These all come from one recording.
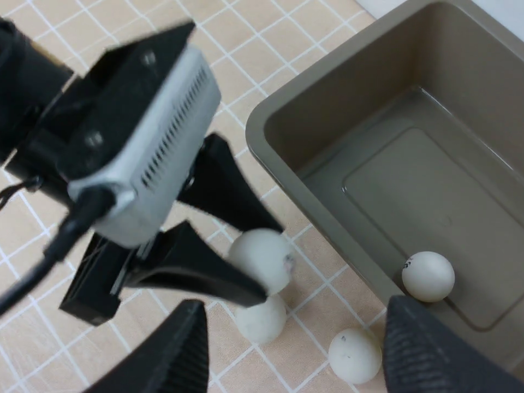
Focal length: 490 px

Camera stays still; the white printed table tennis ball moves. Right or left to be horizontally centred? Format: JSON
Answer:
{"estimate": "left"}
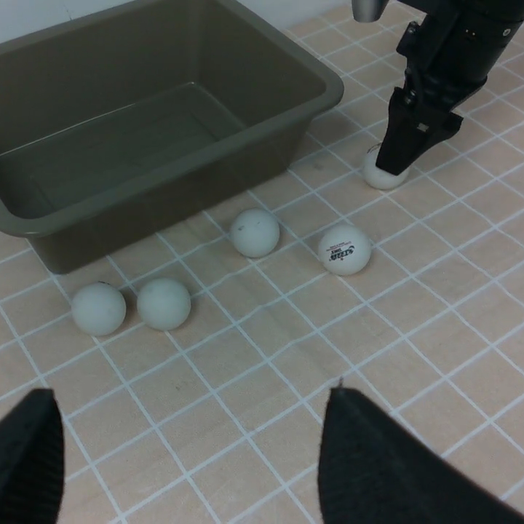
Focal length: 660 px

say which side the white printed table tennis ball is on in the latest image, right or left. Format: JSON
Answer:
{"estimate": "left"}
